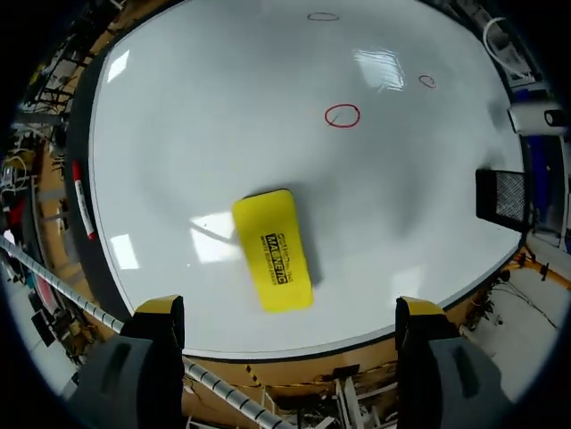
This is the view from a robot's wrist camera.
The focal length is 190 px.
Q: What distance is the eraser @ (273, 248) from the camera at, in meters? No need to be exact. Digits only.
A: 0.15
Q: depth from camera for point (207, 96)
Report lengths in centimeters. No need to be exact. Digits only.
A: 15
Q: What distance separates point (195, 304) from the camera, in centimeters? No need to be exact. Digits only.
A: 19
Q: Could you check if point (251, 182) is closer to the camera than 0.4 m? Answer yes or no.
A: yes
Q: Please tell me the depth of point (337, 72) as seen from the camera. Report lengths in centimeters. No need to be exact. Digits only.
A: 15
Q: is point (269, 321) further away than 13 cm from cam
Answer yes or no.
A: yes
